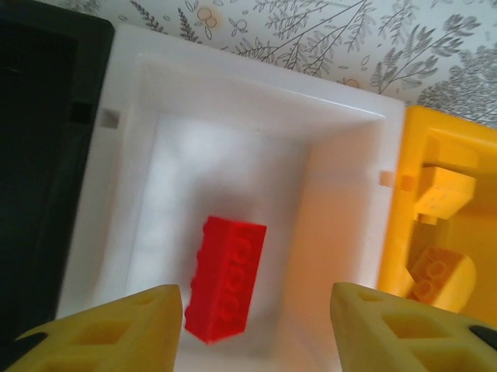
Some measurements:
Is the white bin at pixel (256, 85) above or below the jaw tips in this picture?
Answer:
above
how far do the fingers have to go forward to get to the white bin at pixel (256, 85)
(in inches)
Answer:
roughly 2.2 inches
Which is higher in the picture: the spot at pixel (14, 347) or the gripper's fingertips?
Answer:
the gripper's fingertips
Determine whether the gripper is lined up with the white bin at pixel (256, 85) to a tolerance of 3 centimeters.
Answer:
no
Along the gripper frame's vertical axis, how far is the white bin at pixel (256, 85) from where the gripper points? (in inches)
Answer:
up: 2.2 inches
